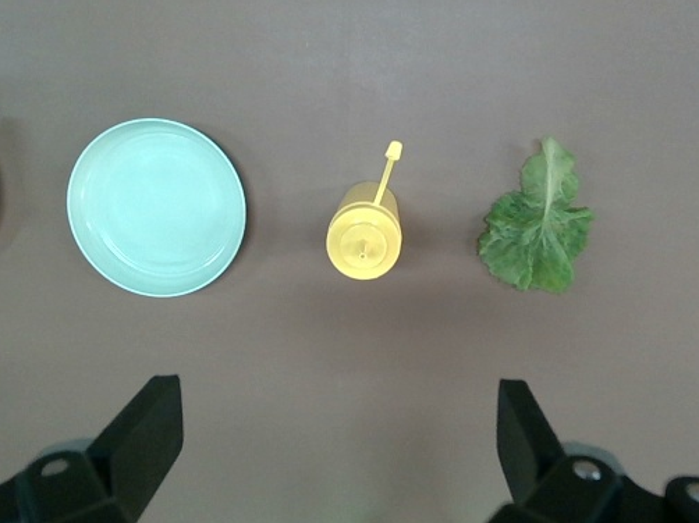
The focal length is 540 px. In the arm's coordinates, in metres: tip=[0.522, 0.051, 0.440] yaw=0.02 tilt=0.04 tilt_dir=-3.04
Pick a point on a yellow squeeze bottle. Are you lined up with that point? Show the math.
Yellow squeeze bottle: at (364, 230)
Spot straight below the gripper: (376, 231)
Gap right in the image ≈ -0.009 m
Gap up in the image ≈ 0.001 m
Image right, in the arm's axes = (cos(yaw), sin(yaw)) = (cos(0.02), sin(0.02)) = (1.000, 0.020)
Image up, in the arm's axes = (-sin(yaw), cos(yaw)) = (-0.020, 1.000)
Move = gap right · image right + gap up · image up = -0.009 · (1.000, 0.020) + 0.001 · (-0.020, 1.000) = (-0.009, 0.001) m
Target = tip + move = (0.522, 0.051) + (-0.009, 0.001) = (0.513, 0.052) m
Length of the move = √((-0.009)² + 0.001²) = 0.009 m
Lined up (within 0.02 m)? 0.009 < 0.02, so yes
